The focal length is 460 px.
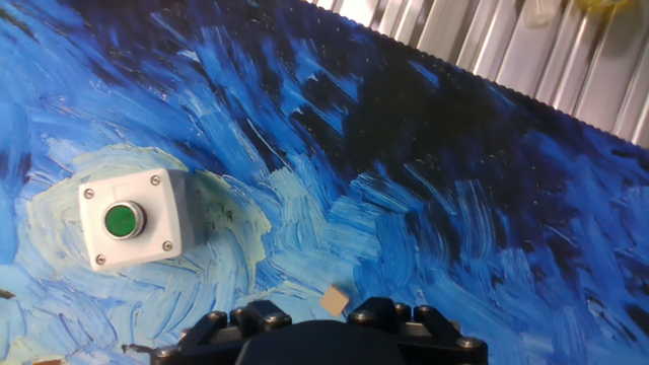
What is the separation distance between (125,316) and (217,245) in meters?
0.103

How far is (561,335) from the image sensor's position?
0.405 m

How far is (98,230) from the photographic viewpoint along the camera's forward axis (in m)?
0.341

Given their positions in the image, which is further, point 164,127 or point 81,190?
point 164,127

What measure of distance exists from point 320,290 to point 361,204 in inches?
3.34

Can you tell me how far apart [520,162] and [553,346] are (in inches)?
6.45

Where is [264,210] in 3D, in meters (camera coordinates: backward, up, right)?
(-0.411, -0.029, -0.057)

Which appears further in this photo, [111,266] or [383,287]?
[383,287]

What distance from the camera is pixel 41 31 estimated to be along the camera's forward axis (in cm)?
42.1

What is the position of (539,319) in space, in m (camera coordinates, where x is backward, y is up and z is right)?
(-0.406, -0.125, 0.187)

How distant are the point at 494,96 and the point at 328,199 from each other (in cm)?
17.5

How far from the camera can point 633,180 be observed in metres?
0.408

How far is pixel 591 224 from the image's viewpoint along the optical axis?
40.8cm

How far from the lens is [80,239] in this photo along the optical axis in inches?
16.25

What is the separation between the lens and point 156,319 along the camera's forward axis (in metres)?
0.409

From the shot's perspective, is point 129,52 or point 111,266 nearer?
point 111,266

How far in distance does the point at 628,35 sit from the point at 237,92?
35.6 centimetres

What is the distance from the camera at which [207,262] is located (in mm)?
410

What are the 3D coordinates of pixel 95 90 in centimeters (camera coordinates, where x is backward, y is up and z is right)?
(-41.7, 7.9, -21.0)

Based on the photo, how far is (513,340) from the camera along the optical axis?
405mm

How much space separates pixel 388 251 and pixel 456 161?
0.332 feet
